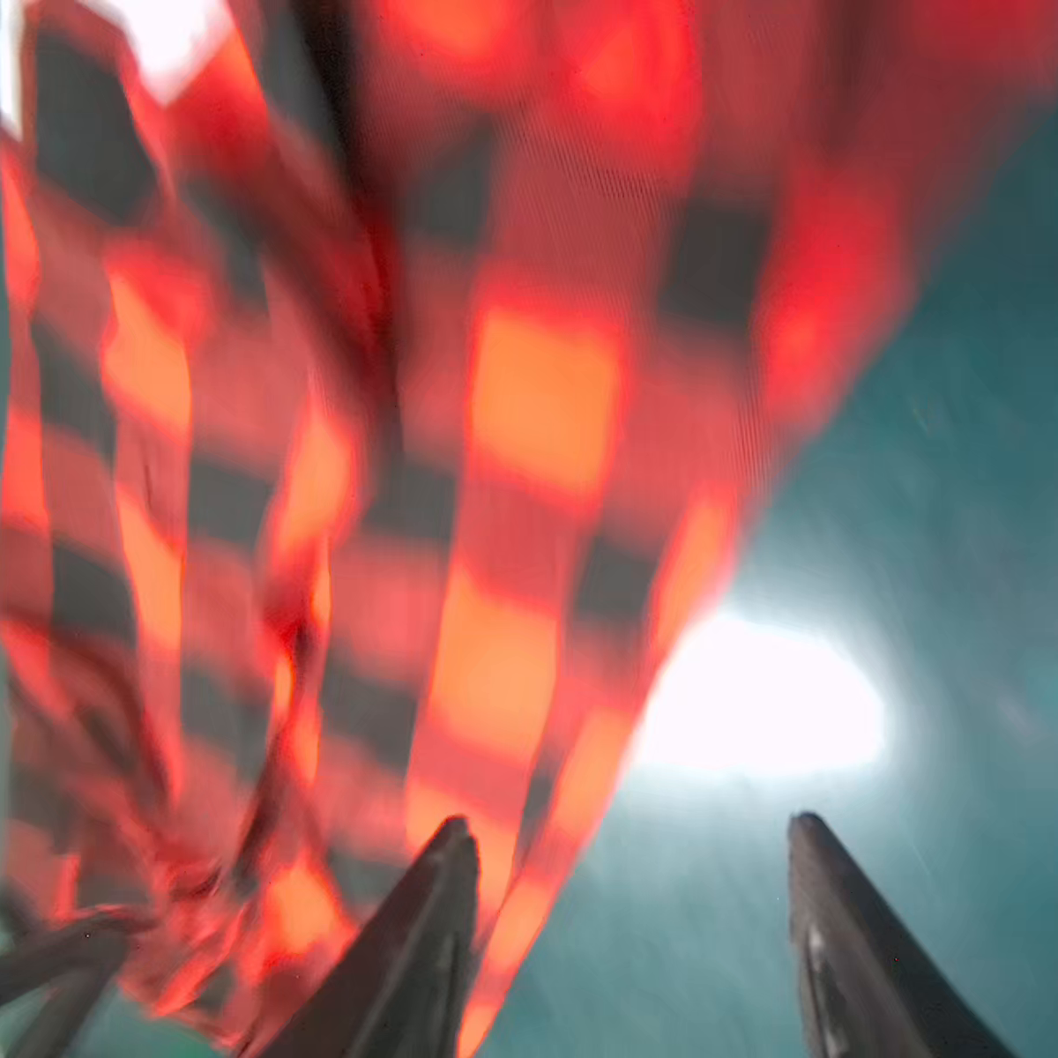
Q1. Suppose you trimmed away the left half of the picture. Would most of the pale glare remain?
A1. yes

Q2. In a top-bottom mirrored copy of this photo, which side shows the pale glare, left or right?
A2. right

